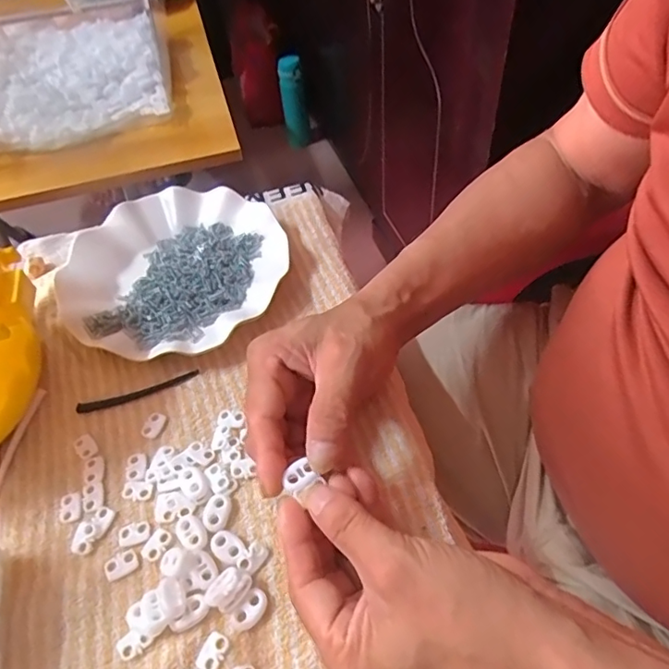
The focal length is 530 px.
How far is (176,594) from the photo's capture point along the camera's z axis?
0.938 ft

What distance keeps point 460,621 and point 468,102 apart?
526 mm

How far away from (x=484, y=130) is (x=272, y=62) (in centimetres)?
111.2

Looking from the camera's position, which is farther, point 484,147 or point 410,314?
point 484,147

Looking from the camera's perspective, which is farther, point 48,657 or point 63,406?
point 63,406

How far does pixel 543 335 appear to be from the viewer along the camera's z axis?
472mm

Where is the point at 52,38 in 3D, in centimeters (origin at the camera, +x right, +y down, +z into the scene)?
(-37.3, -39.1, 70.5)

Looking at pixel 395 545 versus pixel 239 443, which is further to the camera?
pixel 239 443

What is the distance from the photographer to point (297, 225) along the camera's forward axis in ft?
1.60

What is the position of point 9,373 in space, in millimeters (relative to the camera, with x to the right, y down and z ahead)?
(-206, 25, 338)

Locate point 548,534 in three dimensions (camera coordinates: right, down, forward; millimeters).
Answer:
(148, 139, 370)

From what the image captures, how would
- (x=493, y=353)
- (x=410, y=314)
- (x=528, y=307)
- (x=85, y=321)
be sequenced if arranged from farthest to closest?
1. (x=528, y=307)
2. (x=493, y=353)
3. (x=85, y=321)
4. (x=410, y=314)

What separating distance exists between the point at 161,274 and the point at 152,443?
147 mm

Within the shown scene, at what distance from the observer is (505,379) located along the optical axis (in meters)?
0.45

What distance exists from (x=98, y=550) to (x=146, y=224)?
0.29 metres

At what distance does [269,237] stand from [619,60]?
274mm

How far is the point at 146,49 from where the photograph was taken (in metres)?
0.67

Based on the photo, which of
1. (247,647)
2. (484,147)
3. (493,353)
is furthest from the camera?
(484,147)

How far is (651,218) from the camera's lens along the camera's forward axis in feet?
0.95

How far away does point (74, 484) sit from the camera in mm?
345

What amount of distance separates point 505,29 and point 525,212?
7.60 inches

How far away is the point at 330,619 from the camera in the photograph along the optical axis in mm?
240

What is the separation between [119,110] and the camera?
2.050 ft
